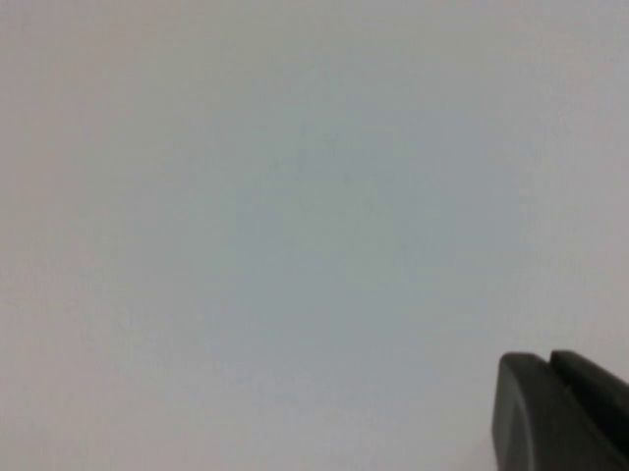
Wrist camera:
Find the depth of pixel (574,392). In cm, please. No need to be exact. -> 9 centimetres
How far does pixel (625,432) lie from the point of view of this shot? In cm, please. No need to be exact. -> 8 centimetres
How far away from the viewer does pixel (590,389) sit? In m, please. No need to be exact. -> 0.09 metres
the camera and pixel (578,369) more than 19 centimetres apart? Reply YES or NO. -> NO
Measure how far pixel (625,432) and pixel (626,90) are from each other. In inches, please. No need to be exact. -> 11 inches
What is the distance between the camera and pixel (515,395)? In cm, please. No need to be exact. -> 10 centimetres
